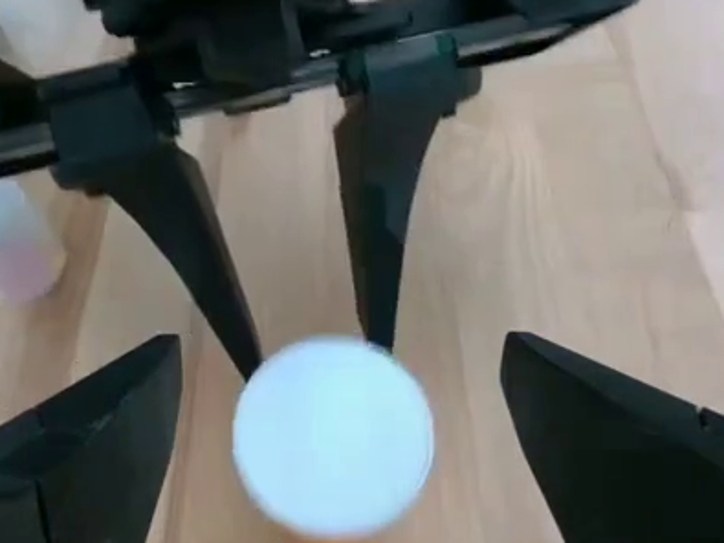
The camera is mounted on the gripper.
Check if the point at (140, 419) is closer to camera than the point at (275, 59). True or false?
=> True
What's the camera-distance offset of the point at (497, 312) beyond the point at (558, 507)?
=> 13.0cm
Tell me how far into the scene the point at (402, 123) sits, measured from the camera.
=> 14.6cm
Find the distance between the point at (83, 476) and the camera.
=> 6.4cm
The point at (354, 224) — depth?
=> 15.7cm
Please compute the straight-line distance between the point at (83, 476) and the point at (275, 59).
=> 9.9cm
